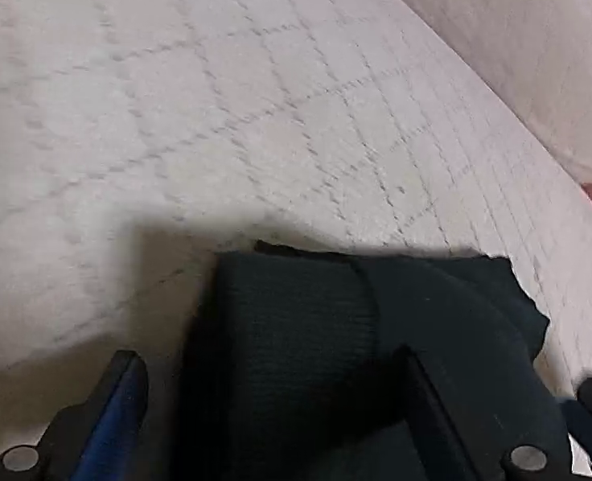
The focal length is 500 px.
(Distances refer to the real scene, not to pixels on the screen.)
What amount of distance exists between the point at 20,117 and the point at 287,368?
98mm

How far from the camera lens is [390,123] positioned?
0.802ft

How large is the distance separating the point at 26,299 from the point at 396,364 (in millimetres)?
95

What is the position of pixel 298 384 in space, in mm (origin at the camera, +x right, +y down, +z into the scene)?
(1, 33, 108)

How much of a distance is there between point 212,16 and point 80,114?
0.255 feet

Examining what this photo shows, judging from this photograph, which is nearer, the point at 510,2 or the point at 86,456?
the point at 86,456

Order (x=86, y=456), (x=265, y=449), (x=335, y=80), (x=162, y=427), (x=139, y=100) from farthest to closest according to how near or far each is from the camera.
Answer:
(x=335, y=80) > (x=139, y=100) > (x=162, y=427) > (x=265, y=449) > (x=86, y=456)

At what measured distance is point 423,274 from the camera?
5.71 inches

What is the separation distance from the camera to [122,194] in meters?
0.136

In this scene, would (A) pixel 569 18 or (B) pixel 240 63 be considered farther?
(A) pixel 569 18

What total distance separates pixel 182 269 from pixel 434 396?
0.267 ft

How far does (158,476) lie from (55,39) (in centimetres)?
13.3

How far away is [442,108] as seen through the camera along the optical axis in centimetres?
29.5

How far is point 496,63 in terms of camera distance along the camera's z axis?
1.280 ft

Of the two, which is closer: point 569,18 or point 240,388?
point 240,388

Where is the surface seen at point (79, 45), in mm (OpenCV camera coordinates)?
(-68, -62, 137)

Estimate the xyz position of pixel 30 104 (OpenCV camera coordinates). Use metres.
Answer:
(-0.075, -0.039, 0.122)

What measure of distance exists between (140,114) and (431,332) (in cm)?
11.0

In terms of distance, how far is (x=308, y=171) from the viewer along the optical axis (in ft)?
0.631

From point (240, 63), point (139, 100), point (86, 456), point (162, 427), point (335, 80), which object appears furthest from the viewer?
point (335, 80)

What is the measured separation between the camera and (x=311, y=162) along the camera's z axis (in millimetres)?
194

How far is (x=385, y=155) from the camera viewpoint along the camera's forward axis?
0.762 ft

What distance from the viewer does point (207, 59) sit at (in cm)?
17.3
